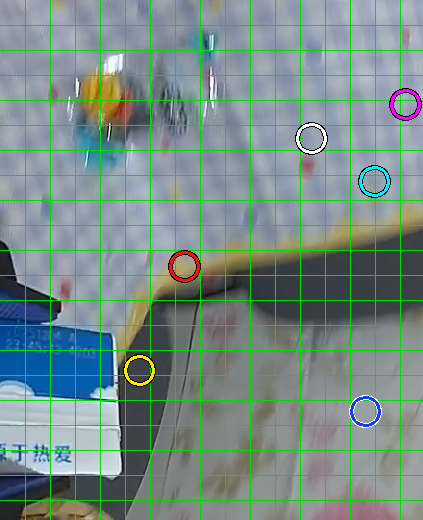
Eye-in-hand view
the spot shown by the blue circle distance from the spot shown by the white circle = 14 inches
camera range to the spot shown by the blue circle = 22 inches
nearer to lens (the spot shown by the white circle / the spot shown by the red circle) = The spot shown by the white circle
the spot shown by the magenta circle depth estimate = 16 inches
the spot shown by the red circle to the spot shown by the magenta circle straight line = 12 inches
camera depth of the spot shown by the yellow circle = 18 inches
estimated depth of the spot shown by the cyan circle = 18 inches
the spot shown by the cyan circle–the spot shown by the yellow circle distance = 12 inches
